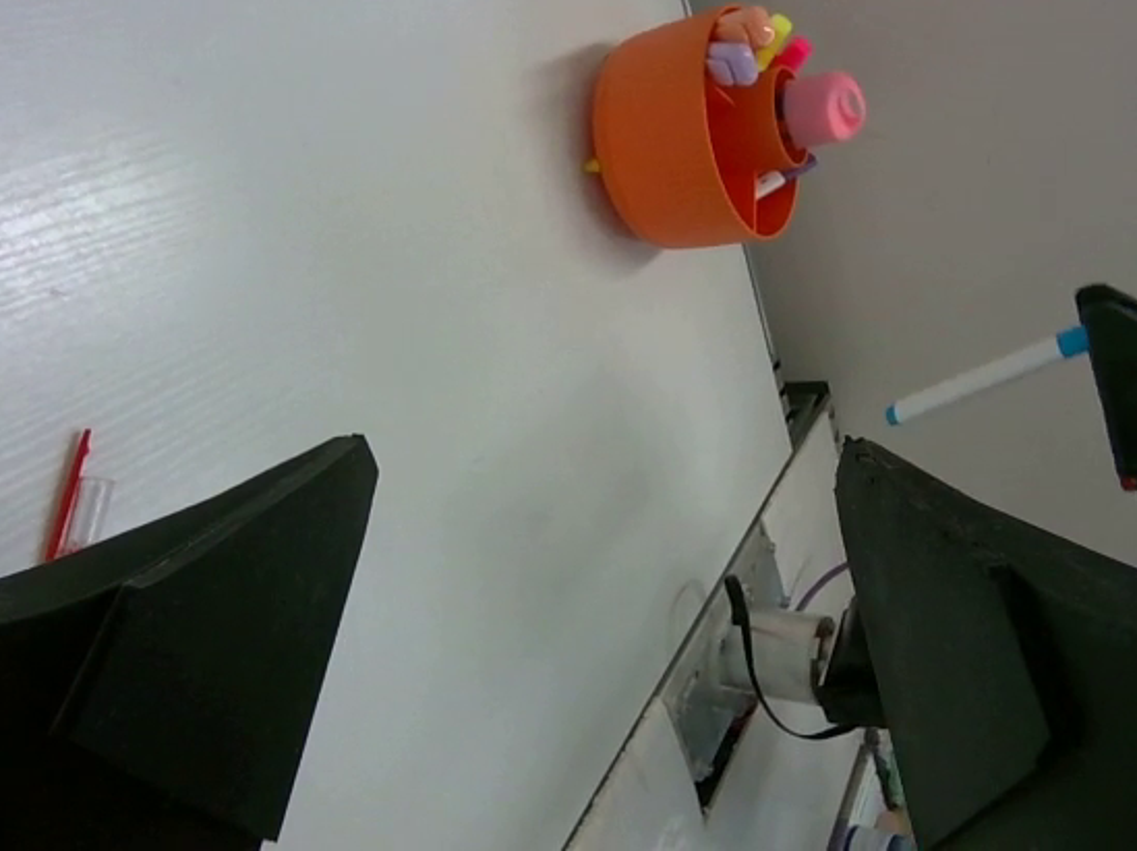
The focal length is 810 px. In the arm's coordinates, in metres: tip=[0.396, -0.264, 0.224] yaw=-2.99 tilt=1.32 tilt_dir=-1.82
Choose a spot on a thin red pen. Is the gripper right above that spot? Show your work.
Thin red pen: pixel (83, 437)
Going straight down, the gripper lands at: (75, 496)
Gap right in the image ≈ -0.001 m
Gap up in the image ≈ 0.018 m
Image right, in the arm's axes = (cos(yaw), sin(yaw)) = (cos(-2.99), sin(-2.99)) = (-0.989, -0.151)
Image up, in the arm's axes = (-sin(yaw), cos(yaw)) = (0.151, -0.989)
Move = gap right × image right + gap up × image up = -0.001 × (-0.989, -0.151) + 0.018 × (0.151, -0.989) = (0.004, -0.018) m
Target = tip + move = (0.396, -0.264) + (0.004, -0.018) = (0.400, -0.282) m
Length of the move = √(0.004² + (-0.018)²) = 0.018 m
Lined up (within 0.02 m)? 0.018 < 0.02, so yes
